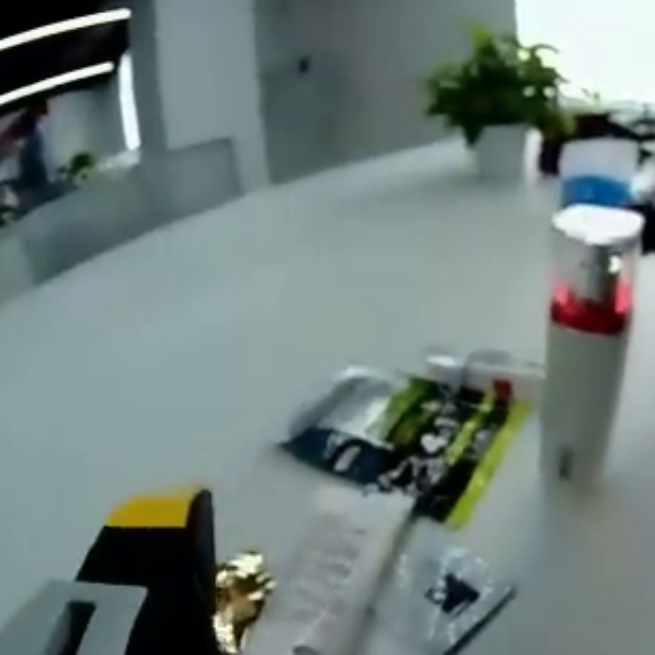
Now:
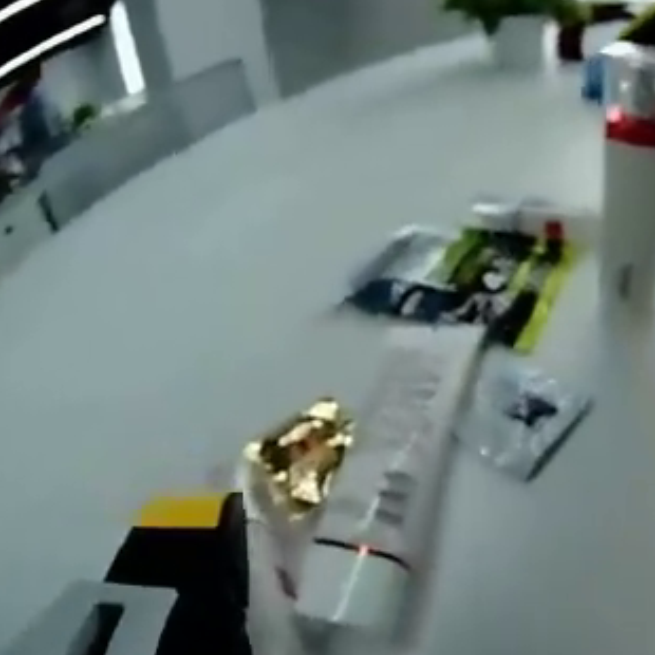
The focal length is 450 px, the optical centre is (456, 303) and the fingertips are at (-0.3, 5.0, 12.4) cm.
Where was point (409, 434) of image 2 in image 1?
[319, 609]
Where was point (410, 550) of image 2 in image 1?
out of view
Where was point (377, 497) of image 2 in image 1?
out of view
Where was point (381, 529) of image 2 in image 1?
out of view
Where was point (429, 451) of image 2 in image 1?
[340, 627]
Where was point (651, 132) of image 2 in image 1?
[601, 318]
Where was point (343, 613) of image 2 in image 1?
out of view
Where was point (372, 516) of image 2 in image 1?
out of view
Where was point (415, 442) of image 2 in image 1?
[324, 619]
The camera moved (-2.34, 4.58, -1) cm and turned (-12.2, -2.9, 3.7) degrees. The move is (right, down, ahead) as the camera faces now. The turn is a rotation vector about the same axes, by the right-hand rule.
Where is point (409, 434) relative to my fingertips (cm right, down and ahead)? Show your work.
Same point in image 1: (319, 609)
Lens distortion: too large to triangulate
Depth by eye ≈ 20.5 cm
Right of the camera ≈ -2.2 cm
Down from the camera ≈ 6.2 cm
From the fingertips = (right, down, depth) - fingertips = (-2.2, 6.2, 20.5) - (-0.3, 5.0, 12.4) = (-1.9, 1.2, 8.1) cm
Between the fingers? no
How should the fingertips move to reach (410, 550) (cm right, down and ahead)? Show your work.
Same point in image 1: out of view, so can't triangulate
Depth by eye ≈ 16.5 cm
Right of the camera ≈ -1.9 cm
Down from the camera ≈ 10.2 cm
From the fingertips = (right, down, depth) - fingertips = (-1.9, 10.2, 16.5) - (-0.3, 5.0, 12.4) = (-1.6, 5.2, 4.1) cm
Between the fingers? no
